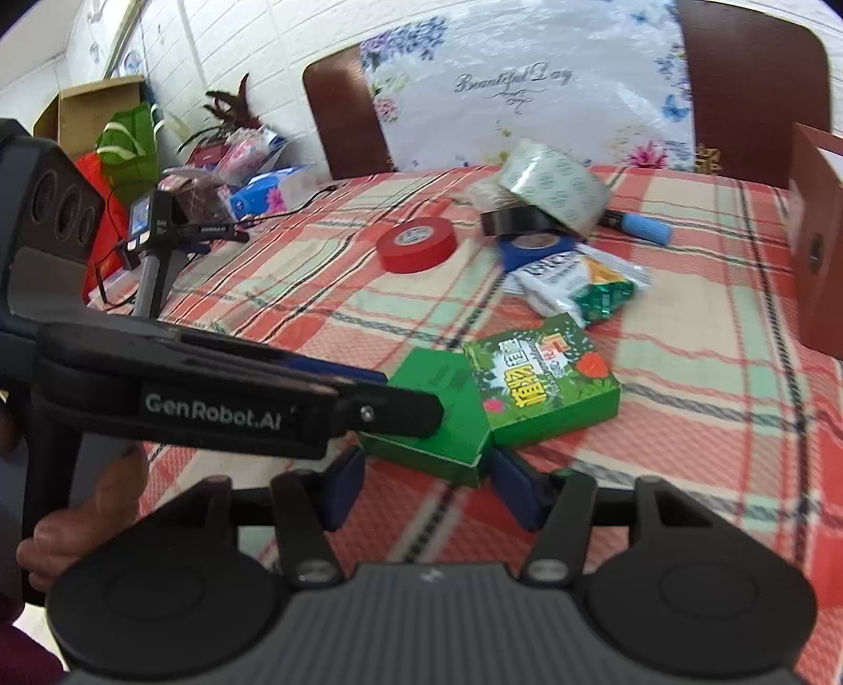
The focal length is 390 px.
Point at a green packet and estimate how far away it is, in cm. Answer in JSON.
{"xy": [542, 381], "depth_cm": 14.9}
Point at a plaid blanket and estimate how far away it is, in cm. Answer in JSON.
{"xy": [730, 410], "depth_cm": 14.6}
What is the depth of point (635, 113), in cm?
36.1
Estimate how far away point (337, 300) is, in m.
0.307
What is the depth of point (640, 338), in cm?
19.6
